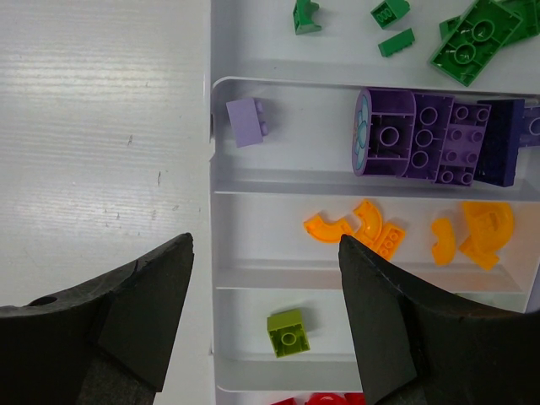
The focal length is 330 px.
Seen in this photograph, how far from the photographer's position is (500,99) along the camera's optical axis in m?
0.255

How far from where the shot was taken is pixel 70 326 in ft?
0.204

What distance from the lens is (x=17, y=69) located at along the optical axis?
0.247m

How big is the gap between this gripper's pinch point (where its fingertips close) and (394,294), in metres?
0.076

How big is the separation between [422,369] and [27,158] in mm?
314

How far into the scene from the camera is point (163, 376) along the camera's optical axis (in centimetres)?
11.4

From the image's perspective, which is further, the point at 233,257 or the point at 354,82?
the point at 233,257

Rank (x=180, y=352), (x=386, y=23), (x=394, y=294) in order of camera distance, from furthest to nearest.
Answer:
(x=180, y=352)
(x=386, y=23)
(x=394, y=294)

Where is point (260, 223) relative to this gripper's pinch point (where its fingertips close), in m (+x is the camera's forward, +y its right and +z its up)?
(0.135, -0.009, 0.000)

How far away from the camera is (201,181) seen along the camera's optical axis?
0.905 ft

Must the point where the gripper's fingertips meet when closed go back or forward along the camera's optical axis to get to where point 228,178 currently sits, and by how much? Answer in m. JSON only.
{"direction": "forward", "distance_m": 0.123}

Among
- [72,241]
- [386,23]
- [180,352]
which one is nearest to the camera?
[386,23]

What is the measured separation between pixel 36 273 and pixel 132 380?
0.274m

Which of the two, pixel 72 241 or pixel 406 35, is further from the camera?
pixel 72 241

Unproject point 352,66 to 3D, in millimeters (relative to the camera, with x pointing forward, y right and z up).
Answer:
(251, 57, 103)

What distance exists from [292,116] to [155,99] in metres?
0.107

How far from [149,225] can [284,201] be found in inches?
4.67

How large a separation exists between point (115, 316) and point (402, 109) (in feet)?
0.689

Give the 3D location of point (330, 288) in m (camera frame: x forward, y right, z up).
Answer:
(0.283, 0.046, -0.075)

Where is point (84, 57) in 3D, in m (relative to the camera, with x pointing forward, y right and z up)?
(0.246, -0.144, 0.107)

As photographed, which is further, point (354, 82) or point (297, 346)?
point (297, 346)

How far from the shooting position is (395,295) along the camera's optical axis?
0.080 m

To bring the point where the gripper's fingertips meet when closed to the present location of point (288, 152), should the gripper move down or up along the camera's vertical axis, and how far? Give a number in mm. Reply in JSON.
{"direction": "up", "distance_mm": 58}

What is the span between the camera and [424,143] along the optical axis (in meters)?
0.247

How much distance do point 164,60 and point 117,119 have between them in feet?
0.196

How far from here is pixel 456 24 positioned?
8.75 inches

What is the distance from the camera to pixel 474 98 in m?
0.256
